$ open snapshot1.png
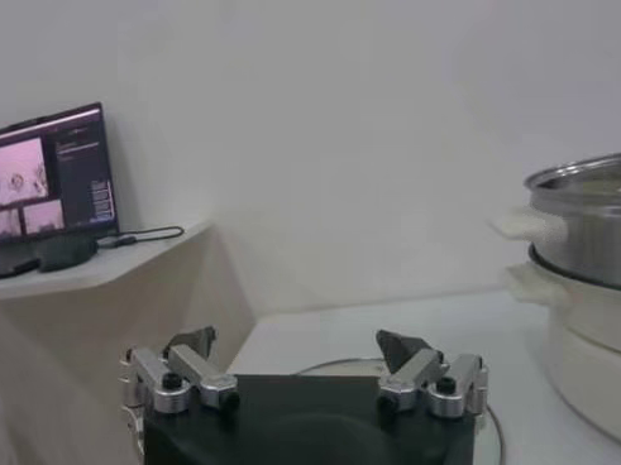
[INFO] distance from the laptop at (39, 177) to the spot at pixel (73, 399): 53.3 cm
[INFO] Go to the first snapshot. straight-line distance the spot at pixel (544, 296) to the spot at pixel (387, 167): 38.1 cm
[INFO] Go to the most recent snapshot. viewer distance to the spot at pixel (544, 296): 38.9 cm
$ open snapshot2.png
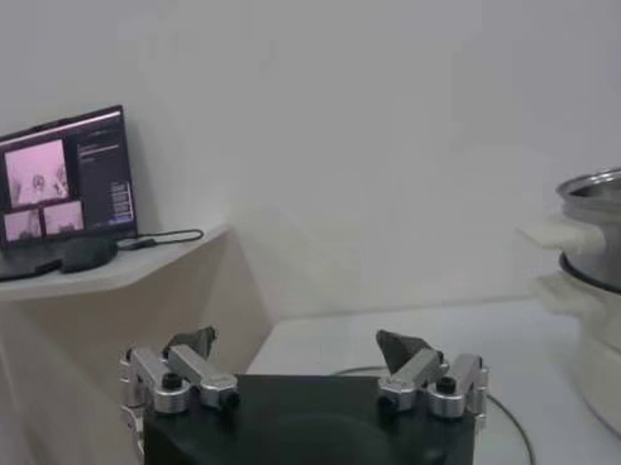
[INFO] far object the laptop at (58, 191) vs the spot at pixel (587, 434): The laptop at (58, 191)
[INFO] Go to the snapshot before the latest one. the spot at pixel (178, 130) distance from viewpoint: 77.4 cm
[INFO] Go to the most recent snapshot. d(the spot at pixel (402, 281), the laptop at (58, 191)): 70.6 cm
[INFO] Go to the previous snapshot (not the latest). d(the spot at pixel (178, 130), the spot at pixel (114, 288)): 37.0 cm
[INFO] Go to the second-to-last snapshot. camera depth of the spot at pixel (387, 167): 72.1 cm
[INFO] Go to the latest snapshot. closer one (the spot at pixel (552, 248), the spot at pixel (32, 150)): The spot at pixel (552, 248)
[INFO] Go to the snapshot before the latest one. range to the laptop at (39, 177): 80.5 cm
